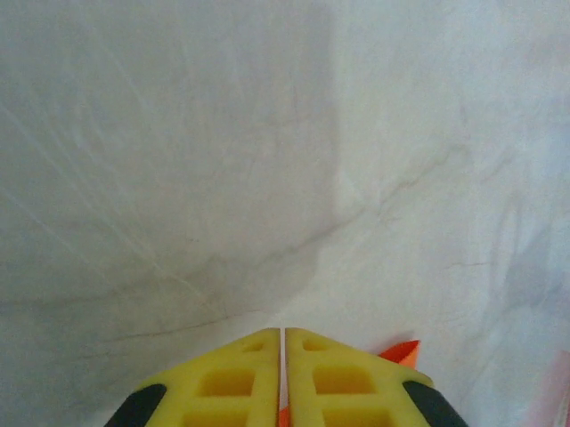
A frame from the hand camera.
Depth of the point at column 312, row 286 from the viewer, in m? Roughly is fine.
~0.12m
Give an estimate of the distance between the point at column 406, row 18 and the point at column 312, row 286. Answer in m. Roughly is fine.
~0.10m
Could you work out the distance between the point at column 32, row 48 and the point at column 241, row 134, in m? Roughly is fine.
~0.05m
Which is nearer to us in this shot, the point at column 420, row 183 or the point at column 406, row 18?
The point at column 406, row 18
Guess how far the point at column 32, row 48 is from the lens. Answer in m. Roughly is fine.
~0.06m
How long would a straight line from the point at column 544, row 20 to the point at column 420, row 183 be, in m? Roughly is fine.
~0.13m
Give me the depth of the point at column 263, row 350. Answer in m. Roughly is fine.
~0.08m
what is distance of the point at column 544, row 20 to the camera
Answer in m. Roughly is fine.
~0.19m
